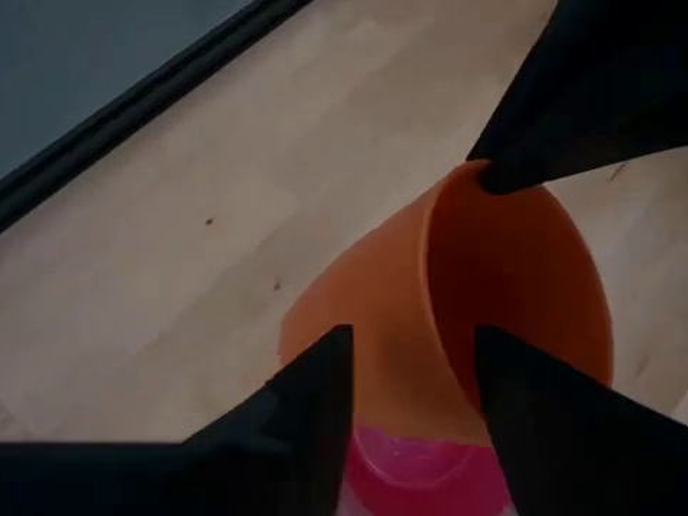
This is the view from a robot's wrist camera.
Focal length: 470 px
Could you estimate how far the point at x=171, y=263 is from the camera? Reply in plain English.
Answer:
34.1 cm, roughly.
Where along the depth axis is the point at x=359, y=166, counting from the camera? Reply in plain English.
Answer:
The depth is 37.8 cm.
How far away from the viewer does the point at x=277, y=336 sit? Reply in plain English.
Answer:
It's about 34.2 cm away.
